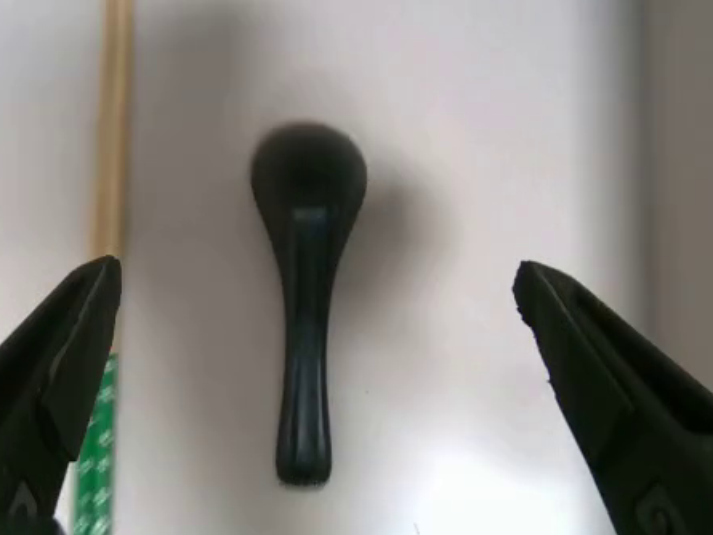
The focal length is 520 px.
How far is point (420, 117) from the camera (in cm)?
21.5
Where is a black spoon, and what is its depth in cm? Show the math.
Position in the image: (310, 321)
Edge pixels: (308, 124), (308, 486)
Size in the image = 486 - 124 = 362 px
Real size ~ 13.9 cm
Depth = focal length * real size / size in the image = 520 * 13.9 / 362 = 20.0 cm
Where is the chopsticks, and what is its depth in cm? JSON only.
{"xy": [111, 176], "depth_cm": 21.1}
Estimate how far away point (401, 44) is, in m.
0.218
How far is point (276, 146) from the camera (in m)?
0.201
